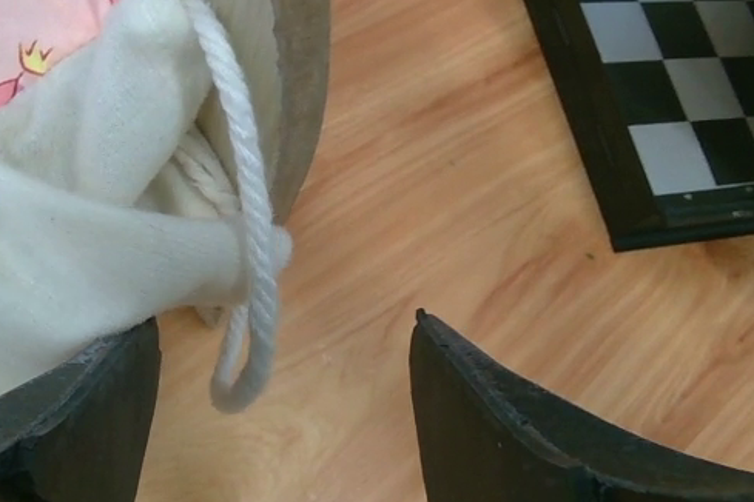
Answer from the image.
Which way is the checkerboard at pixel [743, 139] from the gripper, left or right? Right.
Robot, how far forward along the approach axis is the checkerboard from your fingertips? 7 inches.
